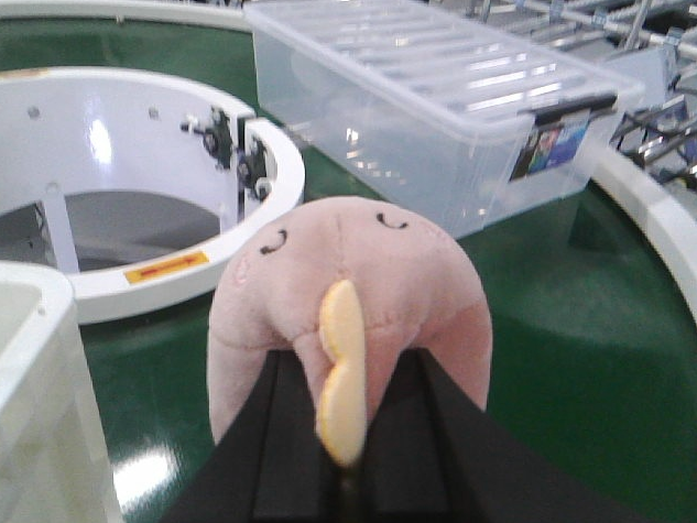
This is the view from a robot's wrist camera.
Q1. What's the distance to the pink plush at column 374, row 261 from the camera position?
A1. 12 centimeters

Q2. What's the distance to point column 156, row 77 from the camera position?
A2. 99 centimeters

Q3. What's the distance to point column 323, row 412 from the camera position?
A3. 9 centimeters

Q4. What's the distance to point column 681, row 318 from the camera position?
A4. 65 centimeters

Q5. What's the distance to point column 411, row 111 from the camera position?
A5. 67 centimeters

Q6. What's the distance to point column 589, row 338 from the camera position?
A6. 61 centimeters

